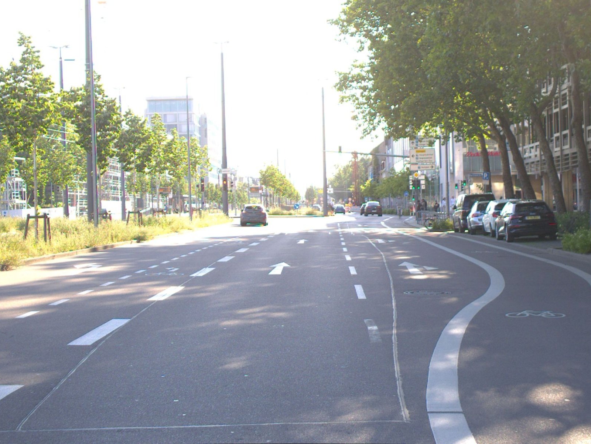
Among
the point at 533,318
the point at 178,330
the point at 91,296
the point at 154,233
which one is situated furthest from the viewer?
the point at 154,233

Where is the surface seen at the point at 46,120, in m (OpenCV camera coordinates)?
(-6.91, -2.81, 35.16)

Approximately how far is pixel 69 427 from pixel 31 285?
50.2 feet

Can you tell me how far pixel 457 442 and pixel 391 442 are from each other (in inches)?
17.0

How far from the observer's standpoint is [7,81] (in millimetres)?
35962

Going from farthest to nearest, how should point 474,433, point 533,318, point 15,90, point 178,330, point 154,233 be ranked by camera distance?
point 154,233, point 15,90, point 533,318, point 178,330, point 474,433

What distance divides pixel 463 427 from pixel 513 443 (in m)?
0.58

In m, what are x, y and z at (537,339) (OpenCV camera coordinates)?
(2.73, 1.31, 14.23)

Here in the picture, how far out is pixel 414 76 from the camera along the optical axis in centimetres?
5810

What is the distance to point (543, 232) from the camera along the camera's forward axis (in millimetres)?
43662

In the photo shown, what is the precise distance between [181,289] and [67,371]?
34.1 feet

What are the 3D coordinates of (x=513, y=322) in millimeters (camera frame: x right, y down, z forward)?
(2811, 1281, 16311)

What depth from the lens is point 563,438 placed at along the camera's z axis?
8322 millimetres

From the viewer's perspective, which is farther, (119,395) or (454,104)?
(454,104)

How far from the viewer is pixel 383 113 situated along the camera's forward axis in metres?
77.0

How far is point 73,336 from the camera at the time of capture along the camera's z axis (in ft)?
48.4

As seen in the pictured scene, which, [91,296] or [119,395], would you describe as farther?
[91,296]

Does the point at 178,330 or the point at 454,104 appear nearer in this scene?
the point at 178,330

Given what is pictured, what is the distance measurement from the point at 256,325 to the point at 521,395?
20.3 ft

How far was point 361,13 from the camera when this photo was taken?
68795 mm

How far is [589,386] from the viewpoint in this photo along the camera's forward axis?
10708mm

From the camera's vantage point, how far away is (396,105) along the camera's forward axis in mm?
66905

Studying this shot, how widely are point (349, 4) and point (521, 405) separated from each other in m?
59.3
